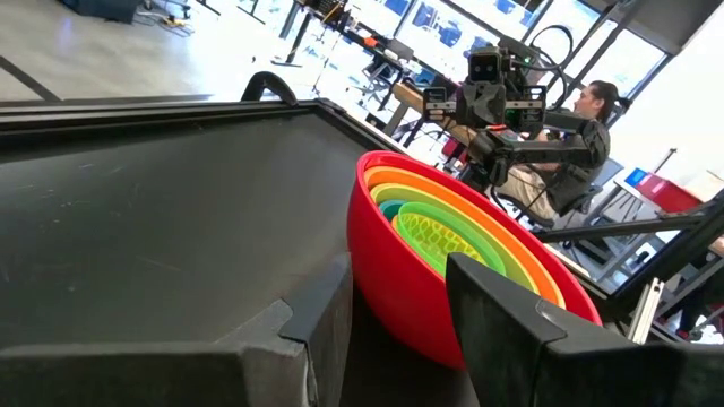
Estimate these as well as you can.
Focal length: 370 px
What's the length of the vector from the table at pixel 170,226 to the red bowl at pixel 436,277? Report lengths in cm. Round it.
22
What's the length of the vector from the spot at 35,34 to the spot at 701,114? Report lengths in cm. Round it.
532
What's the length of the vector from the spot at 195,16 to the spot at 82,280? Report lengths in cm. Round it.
479
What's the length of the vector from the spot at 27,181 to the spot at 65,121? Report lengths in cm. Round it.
8
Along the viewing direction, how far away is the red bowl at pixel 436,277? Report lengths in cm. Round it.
23
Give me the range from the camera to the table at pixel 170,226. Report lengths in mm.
303
